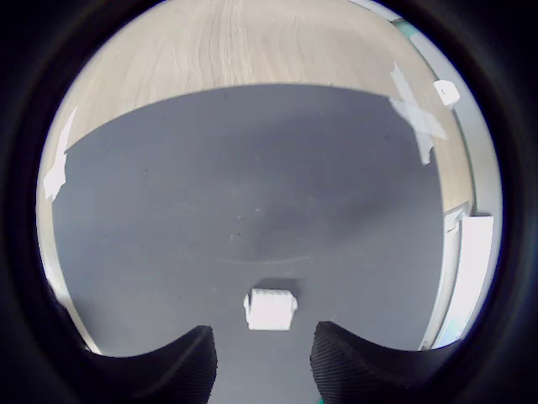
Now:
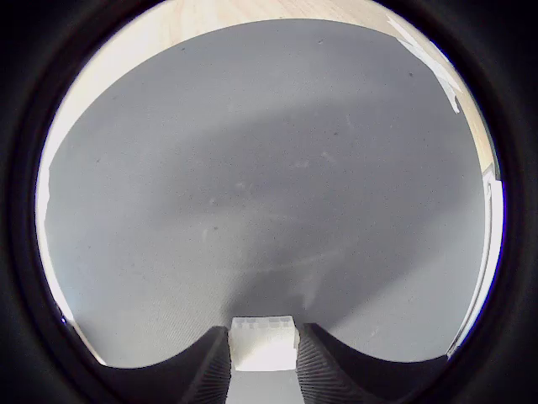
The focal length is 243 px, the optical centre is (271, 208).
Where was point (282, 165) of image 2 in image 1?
[291, 200]
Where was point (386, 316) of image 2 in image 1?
[348, 303]
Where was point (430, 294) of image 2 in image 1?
[384, 294]
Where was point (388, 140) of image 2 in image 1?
[358, 188]
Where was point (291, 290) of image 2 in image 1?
[288, 276]
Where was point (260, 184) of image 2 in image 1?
[277, 210]
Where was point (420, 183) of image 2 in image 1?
[377, 217]
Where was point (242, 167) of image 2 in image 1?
[268, 199]
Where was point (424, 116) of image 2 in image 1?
[390, 170]
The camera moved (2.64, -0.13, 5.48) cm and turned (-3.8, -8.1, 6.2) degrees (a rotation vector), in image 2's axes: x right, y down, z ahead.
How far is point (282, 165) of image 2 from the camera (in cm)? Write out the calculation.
Same point in image 1: (291, 200)
Lens distortion: small
Without the rotation = (291, 200) rotated by (3.8, 8.1, -6.2) degrees = (324, 179)
Parallax in x = 324 - 282 = 42 px
Pixels from centre = 324 - 271 = 53 px
Depth = (focal length * move right - pixels from centre * move ahead) / parallax = (243 * 2.64 - 53 * 5.48) / 42 = (641.52 - 290.44) / 42 = 351.08 / 42 = 8.4 cm
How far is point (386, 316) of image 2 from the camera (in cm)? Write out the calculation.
Same point in image 1: (348, 303)
Lens distortion: too large to triangulate
Depth ≈ 8.8 cm
